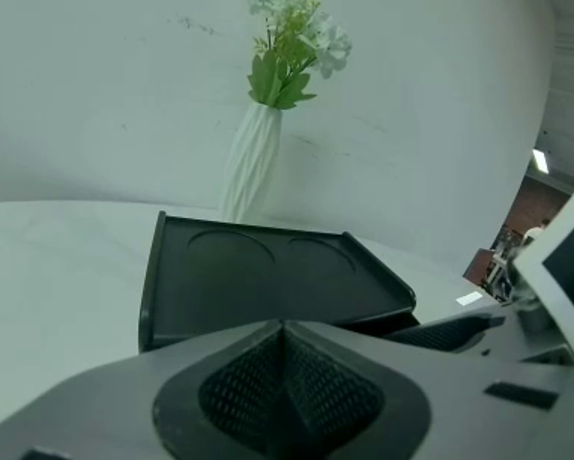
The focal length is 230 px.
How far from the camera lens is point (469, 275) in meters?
1.096

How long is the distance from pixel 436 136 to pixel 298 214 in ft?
1.529

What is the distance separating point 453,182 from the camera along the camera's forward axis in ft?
2.228

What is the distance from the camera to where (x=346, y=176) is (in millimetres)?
499

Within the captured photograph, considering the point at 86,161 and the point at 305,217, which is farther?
the point at 305,217

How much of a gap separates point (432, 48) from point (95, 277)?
0.785 m

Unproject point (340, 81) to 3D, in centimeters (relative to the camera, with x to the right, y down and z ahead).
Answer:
(10.7, -28.6, 38.1)

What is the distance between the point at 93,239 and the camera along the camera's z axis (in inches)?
9.56

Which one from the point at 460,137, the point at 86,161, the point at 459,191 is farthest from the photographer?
the point at 459,191

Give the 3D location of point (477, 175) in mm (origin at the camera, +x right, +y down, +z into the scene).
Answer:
(748, -199, 727)

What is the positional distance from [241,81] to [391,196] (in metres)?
0.474

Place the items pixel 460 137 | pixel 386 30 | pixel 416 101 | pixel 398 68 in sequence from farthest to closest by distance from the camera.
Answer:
pixel 460 137 → pixel 416 101 → pixel 398 68 → pixel 386 30

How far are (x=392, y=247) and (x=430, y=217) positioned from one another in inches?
7.13

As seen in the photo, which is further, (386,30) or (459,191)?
(459,191)

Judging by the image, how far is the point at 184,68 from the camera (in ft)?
0.923

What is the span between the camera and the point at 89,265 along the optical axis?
0.211m

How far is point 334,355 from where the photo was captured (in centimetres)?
7.8

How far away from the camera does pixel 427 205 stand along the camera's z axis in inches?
26.47

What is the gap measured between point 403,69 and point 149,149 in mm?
555

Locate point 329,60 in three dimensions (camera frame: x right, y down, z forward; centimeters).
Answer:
(4.8, -18.1, 20.3)

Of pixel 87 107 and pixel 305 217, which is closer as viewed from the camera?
pixel 87 107

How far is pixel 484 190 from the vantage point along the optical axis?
0.805 m

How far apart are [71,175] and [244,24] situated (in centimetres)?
38.6
